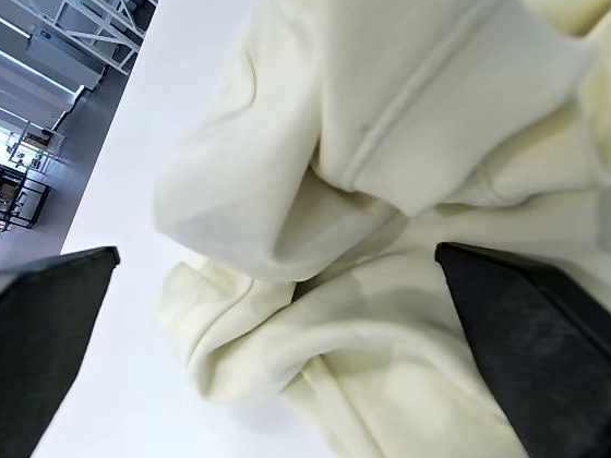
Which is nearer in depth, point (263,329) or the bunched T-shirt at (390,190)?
That would be the bunched T-shirt at (390,190).
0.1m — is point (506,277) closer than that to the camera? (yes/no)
Yes.
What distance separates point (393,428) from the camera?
I'd say 86mm.
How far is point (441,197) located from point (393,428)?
Roughly 62mm.
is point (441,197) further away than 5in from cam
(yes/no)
No.
